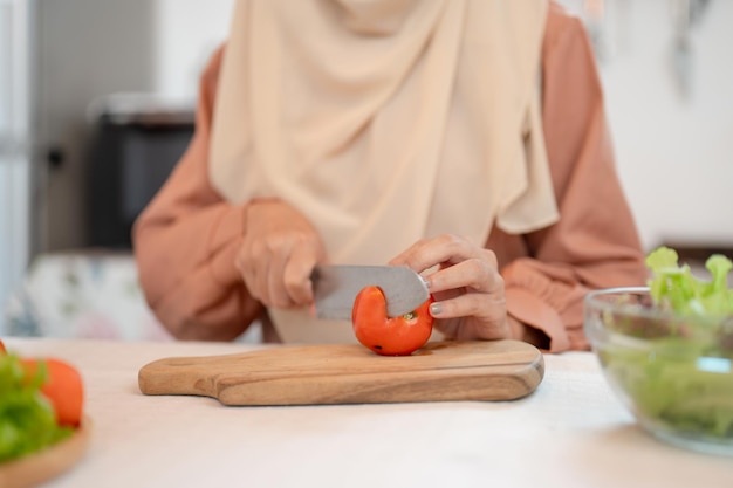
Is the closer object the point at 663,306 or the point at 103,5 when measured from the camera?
the point at 663,306

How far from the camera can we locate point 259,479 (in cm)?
51

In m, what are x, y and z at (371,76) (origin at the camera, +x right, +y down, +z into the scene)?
(0.01, -0.23, 1.12)

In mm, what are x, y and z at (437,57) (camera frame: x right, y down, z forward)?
(96, -252, 1093)

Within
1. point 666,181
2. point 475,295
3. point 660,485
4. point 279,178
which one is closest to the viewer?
point 660,485

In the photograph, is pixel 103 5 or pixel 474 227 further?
pixel 103 5

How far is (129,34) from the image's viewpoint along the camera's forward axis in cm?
288

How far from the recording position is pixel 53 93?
8.91 feet

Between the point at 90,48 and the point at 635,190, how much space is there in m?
1.95

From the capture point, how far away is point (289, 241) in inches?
38.6

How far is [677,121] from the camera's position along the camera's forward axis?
2.69 meters

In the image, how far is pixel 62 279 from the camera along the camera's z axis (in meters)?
2.42

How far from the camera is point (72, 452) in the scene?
0.51 metres

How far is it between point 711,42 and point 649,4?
0.24 meters

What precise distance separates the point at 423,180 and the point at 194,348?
0.36 meters

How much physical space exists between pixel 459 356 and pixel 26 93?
2.31m

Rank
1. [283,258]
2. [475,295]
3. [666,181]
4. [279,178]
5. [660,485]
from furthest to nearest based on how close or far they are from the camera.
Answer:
[666,181]
[279,178]
[283,258]
[475,295]
[660,485]

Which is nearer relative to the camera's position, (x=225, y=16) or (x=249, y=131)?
(x=249, y=131)

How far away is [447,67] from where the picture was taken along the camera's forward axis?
42.6 inches

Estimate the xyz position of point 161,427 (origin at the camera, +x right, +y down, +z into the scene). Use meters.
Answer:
(-0.16, 0.14, 0.62)

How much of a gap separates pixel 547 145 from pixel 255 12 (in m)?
0.47

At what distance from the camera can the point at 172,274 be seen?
117 cm

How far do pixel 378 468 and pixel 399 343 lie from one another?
9.4 inches
